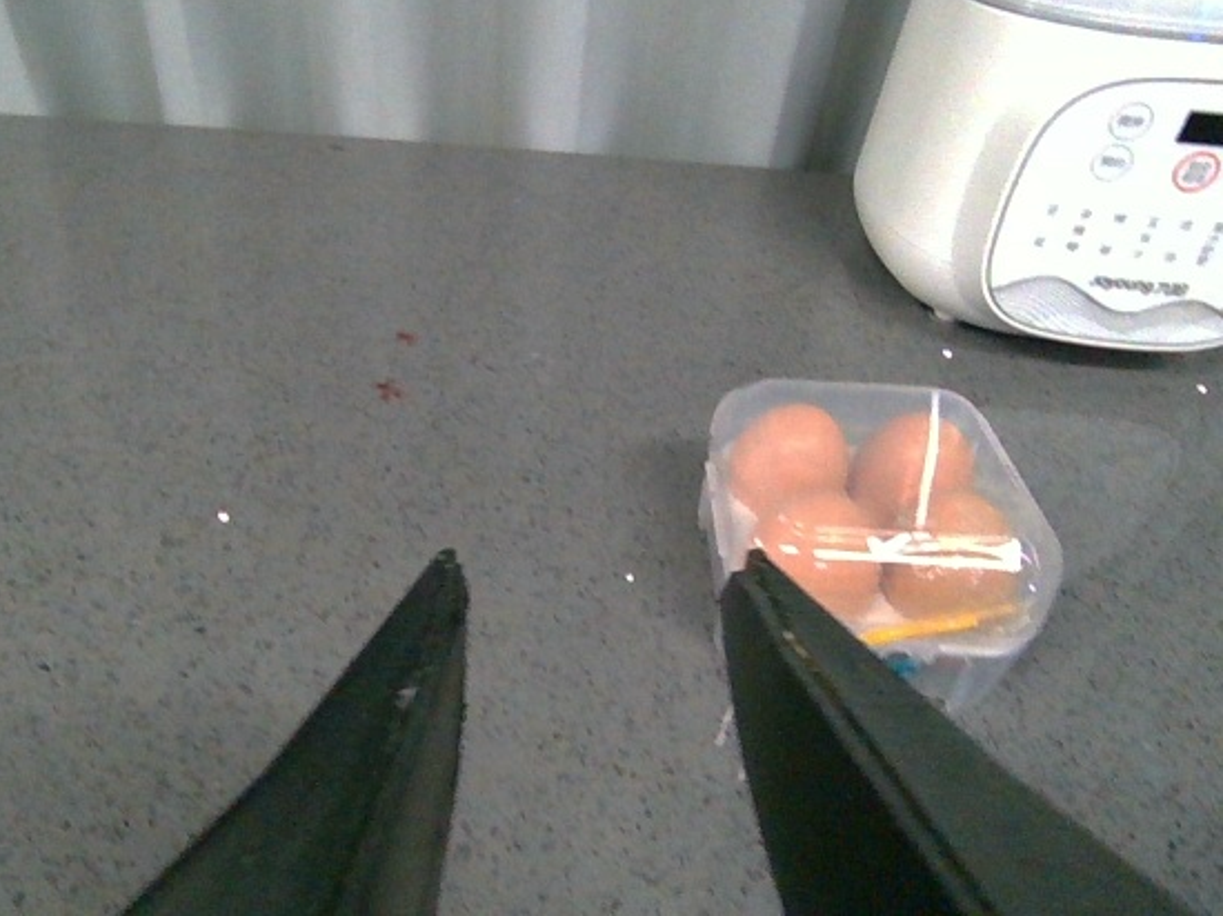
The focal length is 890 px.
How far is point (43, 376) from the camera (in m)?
0.42
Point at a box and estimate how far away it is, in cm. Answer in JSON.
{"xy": [883, 494], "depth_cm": 29.7}
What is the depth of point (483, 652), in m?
0.30
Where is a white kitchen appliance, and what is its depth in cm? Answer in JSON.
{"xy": [1037, 187], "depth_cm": 41.6}
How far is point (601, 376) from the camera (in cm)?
44.1
